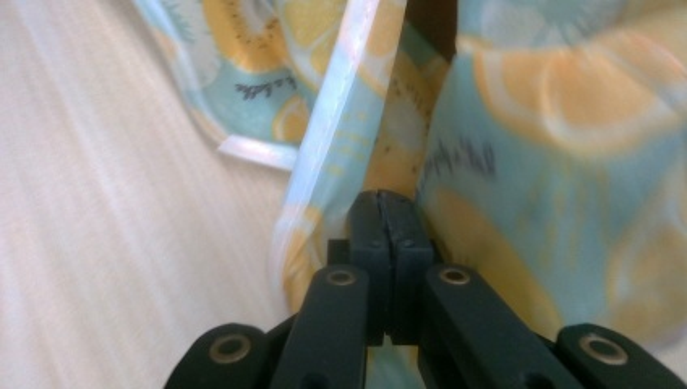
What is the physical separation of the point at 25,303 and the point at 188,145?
76 mm

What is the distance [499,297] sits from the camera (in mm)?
64

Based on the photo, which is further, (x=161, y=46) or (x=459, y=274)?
(x=161, y=46)

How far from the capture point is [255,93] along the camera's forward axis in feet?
0.440

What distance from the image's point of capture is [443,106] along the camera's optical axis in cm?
8.8

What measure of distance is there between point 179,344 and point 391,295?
3.21 inches

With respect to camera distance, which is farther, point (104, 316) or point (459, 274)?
point (104, 316)

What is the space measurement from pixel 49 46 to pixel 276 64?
87 mm

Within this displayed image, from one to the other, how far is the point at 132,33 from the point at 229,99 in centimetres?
4.8

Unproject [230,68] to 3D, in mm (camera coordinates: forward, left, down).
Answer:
(134, 43, -48)

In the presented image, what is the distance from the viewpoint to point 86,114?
0.130m

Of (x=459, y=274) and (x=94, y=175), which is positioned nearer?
(x=459, y=274)

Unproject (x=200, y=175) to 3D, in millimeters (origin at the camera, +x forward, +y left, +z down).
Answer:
(129, 52, -7)

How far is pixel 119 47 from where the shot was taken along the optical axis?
13.5 centimetres

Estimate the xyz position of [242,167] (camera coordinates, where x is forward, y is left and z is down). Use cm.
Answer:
(13.1, 3.7, -1.0)

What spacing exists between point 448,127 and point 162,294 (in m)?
0.107

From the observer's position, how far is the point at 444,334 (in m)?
0.061

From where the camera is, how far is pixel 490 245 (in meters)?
0.098

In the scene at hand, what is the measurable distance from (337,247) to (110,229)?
0.088m

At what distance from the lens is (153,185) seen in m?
0.127

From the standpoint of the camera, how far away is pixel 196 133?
0.132 meters
